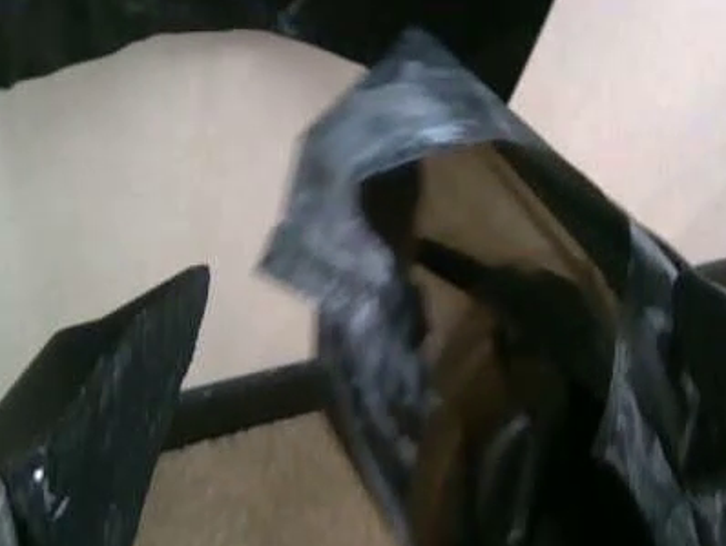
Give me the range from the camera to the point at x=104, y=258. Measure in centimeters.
approx. 39.7 cm

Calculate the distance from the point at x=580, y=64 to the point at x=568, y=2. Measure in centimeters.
approx. 5.4 cm

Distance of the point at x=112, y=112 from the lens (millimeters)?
approx. 347 mm

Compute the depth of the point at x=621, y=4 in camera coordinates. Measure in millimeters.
approx. 454 mm

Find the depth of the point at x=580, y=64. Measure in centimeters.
approx. 47.4 cm

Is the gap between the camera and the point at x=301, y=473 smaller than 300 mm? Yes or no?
no

